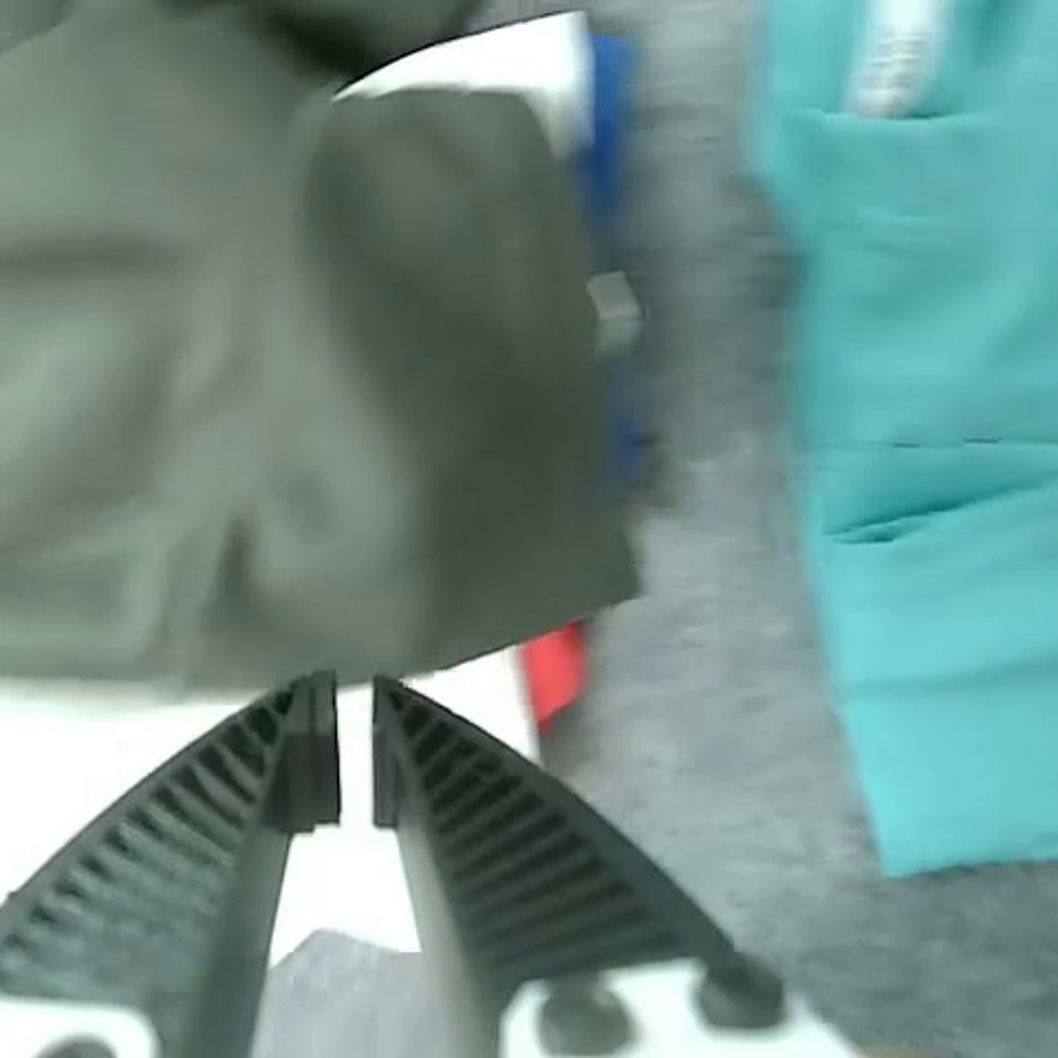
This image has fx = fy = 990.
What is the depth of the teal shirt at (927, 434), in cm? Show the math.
Actual span ≈ 17.7 cm
Edge pixels: (927, 84), (927, 869)
Apparent span = 869 − 84 = 785 px
Distance from the camera = focal length × actual span ÷ apparent span = 990 × 17.7 ÷ 785 = 22.3 cm
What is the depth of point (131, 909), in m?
0.088
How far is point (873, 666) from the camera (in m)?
0.241
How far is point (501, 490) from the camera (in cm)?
19.1
